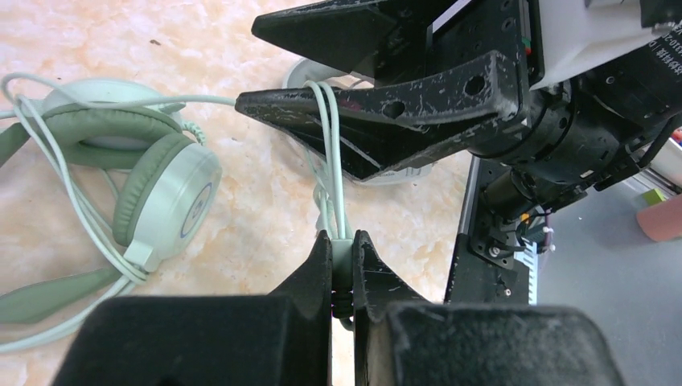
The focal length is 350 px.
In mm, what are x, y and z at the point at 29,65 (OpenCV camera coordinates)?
(-316, -127, 343)

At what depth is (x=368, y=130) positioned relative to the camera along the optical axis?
17.6 centimetres

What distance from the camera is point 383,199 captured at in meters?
0.442

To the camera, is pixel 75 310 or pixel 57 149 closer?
pixel 57 149

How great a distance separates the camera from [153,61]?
15.83 inches

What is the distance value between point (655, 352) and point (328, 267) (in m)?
0.641

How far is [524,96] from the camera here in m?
0.123

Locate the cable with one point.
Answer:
(331,145)

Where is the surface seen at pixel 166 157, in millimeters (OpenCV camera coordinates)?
(-130, -26, 250)

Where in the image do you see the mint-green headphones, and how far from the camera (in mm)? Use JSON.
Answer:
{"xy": [165, 189], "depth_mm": 242}

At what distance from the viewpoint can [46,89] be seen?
0.338 m

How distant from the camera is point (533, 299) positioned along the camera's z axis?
0.457m

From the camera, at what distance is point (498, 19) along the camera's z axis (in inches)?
5.51

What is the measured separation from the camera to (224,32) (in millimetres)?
469

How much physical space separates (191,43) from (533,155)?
42.3 cm

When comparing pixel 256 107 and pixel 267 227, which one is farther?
pixel 267 227

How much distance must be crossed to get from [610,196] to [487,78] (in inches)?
27.91

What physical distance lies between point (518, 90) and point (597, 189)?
0.183 metres

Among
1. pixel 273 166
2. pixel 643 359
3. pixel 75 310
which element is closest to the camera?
pixel 75 310
